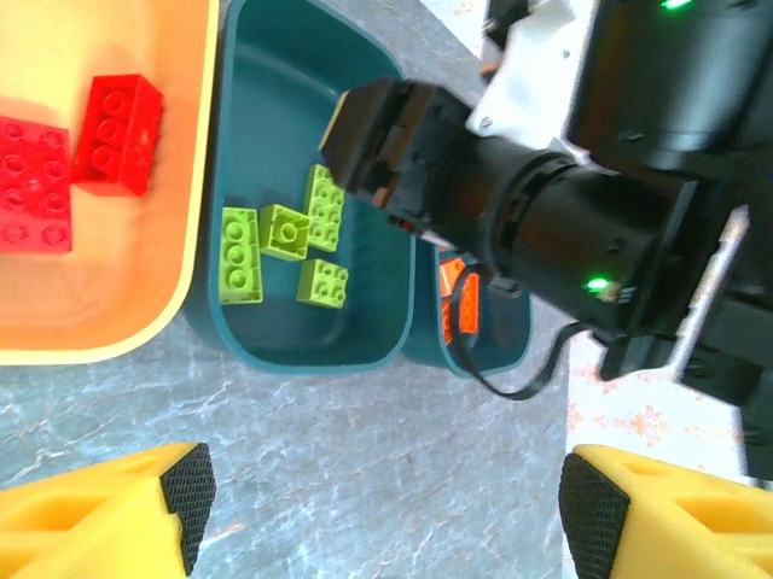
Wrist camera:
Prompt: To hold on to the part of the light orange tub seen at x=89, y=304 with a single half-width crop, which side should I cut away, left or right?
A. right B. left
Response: A

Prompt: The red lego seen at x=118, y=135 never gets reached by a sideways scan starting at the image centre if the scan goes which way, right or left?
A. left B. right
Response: B

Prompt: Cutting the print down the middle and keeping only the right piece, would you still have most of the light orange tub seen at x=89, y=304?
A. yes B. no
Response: B

